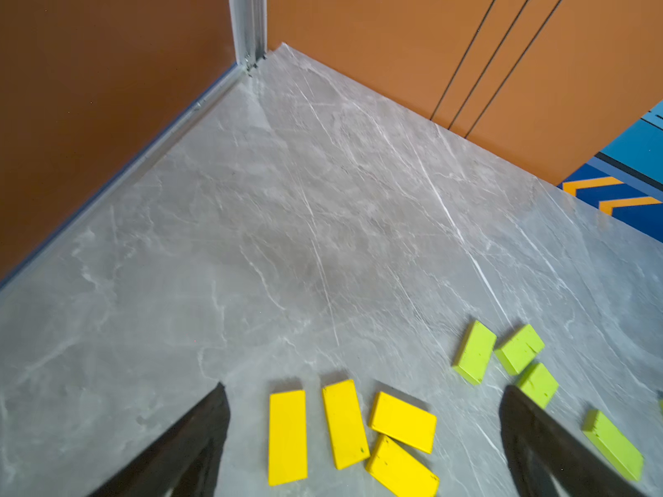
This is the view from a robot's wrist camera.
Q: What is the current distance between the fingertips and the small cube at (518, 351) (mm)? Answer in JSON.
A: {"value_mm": 298}
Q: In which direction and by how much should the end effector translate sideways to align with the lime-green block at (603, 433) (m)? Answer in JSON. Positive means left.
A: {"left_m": -0.266}
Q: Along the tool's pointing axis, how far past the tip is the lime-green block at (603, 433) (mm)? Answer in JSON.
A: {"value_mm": 125}
